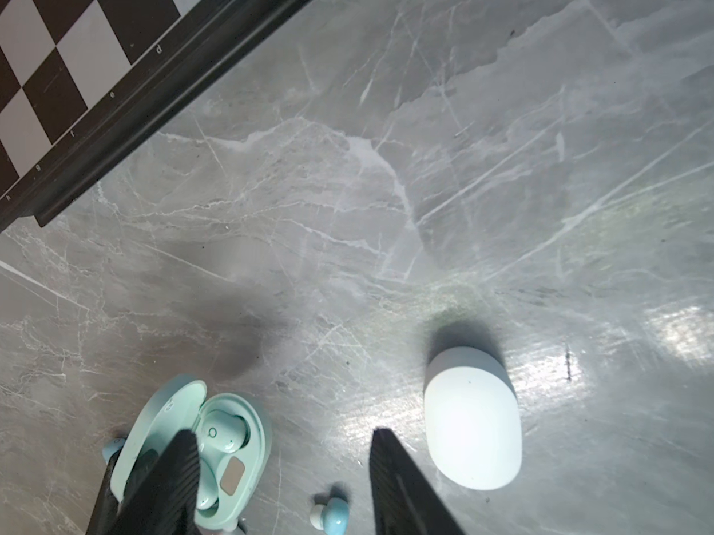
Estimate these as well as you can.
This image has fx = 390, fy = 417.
Q1. Would you say the spot at pixel (685, 156) lies more than 100 millimeters from where the camera is?
A1. yes

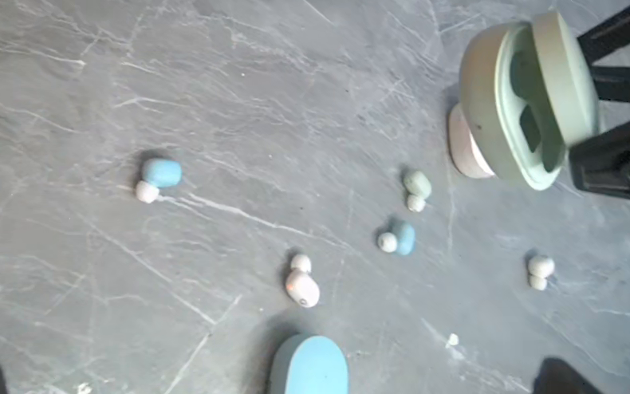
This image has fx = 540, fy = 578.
Q2. Would you say the spot at pixel (540, 210) lies more than 300 millimeters from where the camera is?
A2. yes

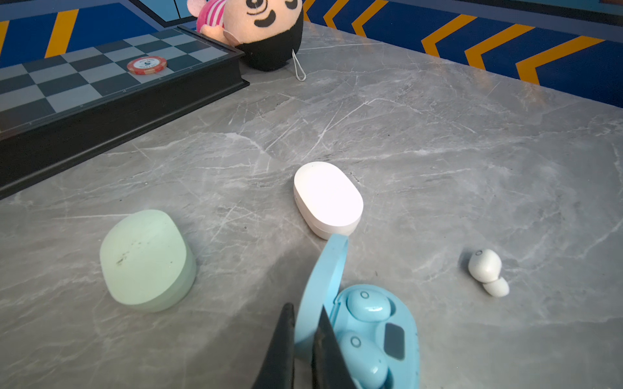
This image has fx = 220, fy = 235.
Q3. Would you say the spot at pixel (526, 60) lies more than 600 millimeters from where the camera is?
A3. no

